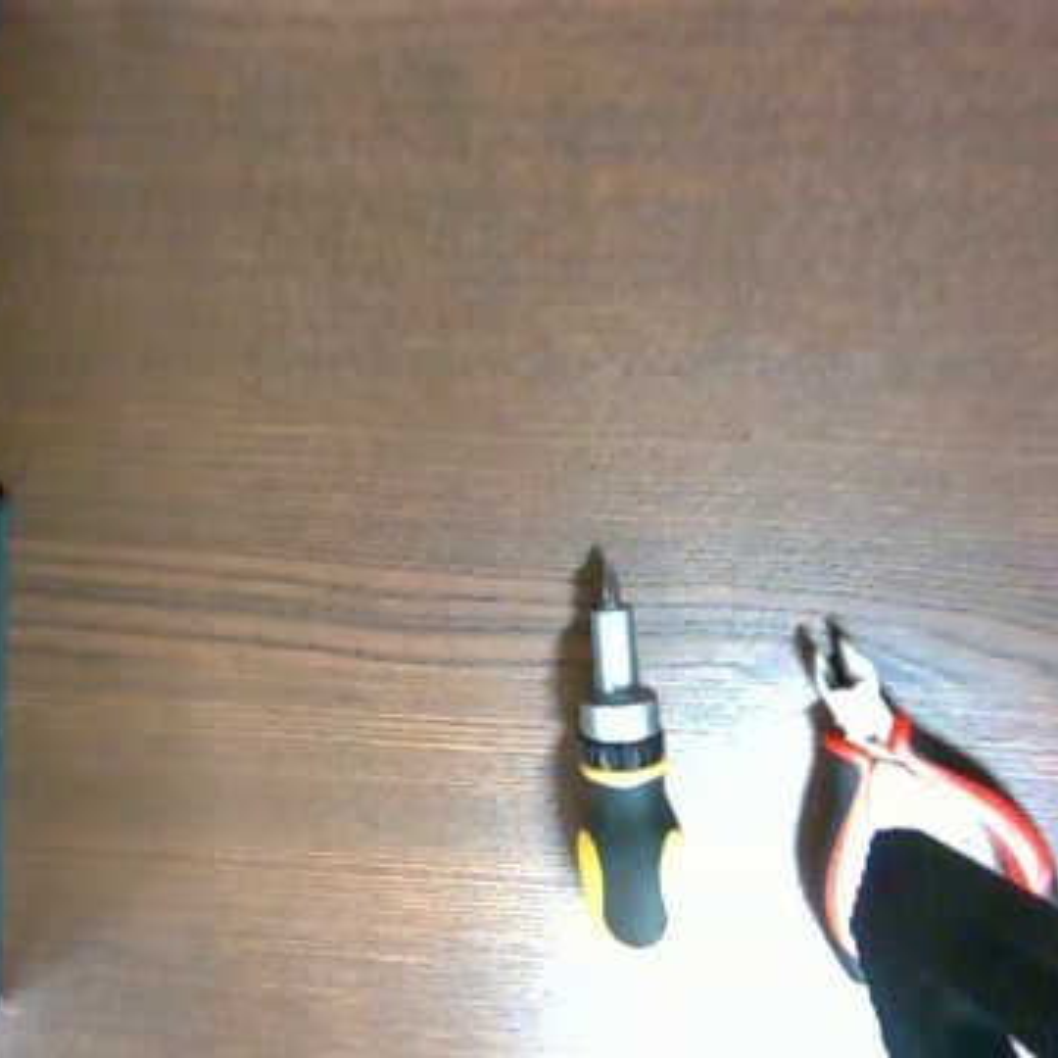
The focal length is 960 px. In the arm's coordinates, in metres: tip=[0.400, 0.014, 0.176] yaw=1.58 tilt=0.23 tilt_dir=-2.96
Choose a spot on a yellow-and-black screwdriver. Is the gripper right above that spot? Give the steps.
Yellow-and-black screwdriver: at (627, 839)
Going straight down, the gripper lands at: (424, 515)
Error right in the picture ≈ 0.057 m
Error up in the picture ≈ -0.087 m
Picture right, in the arm's axes = (cos(yaw), sin(yaw)) = (cos(1.58), sin(1.58)) = (-0.009, 1.000)
Picture up, in the arm's axes = (-sin(yaw), cos(yaw)) = (-1.000, -0.009)
Move = error right × picture right + error up × picture up = 0.057 × (-0.009, 1.000) + (-0.087) × (-1.000, -0.009) = (0.086, 0.058) m
Target = tip + move = (0.400, 0.014) + (0.086, 0.058) = (0.486, 0.072) m
Length of the move = √(0.086² + 0.058²) = 0.104 m
Lined up (within 0.02 m)? 0.104 ≥ 0.02, so no
